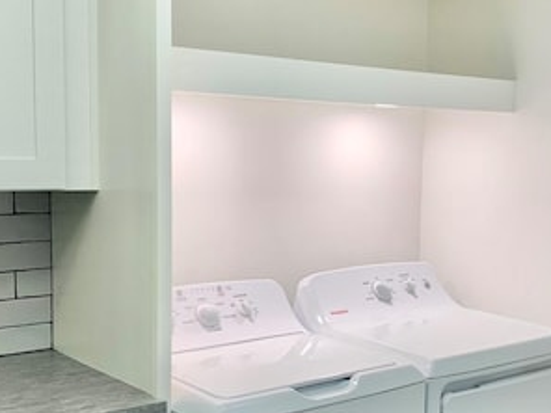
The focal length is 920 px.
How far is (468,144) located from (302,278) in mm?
774

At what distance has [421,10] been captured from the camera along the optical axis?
3.43 m

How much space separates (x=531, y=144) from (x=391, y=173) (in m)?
0.54

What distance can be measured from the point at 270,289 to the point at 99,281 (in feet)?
2.29

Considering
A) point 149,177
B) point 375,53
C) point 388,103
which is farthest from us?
point 375,53

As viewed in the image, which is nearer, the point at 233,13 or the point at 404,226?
the point at 233,13

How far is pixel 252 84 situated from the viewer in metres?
2.46

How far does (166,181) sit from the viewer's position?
82.4 inches

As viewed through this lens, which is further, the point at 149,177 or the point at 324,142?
the point at 324,142

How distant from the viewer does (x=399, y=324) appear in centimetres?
296

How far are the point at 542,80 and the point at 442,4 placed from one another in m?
0.56

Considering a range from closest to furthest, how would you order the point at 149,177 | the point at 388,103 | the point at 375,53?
the point at 149,177, the point at 388,103, the point at 375,53

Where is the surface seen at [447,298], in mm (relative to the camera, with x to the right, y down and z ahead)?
(618, 330, 3265)

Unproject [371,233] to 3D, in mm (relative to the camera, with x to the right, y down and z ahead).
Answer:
(348, 98, 3329)

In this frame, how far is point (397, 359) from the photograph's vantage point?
2.49 m

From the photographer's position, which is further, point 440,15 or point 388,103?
point 440,15

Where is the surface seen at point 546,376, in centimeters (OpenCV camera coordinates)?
(83, 52, 276)

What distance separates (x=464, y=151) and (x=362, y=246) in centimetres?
50

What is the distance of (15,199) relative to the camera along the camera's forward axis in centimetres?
249

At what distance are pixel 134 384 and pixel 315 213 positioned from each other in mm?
1150

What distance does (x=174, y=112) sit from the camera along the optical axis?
280 centimetres

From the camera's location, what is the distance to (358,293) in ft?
9.97

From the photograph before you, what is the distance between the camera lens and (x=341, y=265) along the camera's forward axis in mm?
3253
